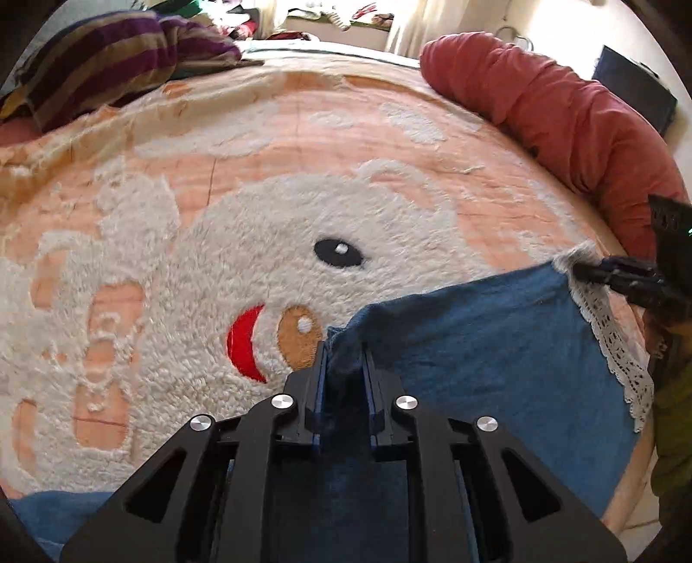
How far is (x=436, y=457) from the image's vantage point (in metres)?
0.054

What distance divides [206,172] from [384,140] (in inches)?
8.19

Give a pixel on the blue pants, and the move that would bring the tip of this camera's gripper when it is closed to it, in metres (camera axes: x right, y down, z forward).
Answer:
(475, 346), offset (0.079, 0.002, 0.010)

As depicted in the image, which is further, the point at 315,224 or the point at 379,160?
the point at 379,160

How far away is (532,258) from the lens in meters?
0.220

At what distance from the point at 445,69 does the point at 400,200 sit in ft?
1.937

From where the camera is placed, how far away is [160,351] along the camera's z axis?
11.3cm

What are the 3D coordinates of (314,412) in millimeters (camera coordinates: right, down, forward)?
(-9, 39, 75)

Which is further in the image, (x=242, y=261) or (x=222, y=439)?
(x=242, y=261)

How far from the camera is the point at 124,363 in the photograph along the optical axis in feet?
0.337

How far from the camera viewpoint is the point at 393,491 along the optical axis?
0.088 meters

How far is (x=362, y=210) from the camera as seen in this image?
0.655ft

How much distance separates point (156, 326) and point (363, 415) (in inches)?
4.65

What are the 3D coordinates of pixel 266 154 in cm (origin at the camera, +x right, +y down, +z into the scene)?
(-7.3, -12.3, 22.3)

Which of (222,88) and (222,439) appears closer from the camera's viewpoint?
(222,439)

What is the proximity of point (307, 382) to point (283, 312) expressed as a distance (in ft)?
0.189

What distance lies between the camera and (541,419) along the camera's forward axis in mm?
115

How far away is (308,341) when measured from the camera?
0.133 metres

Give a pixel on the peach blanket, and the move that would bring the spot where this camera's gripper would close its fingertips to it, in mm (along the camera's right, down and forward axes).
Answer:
[172,259], offset (-109, -51, 15)
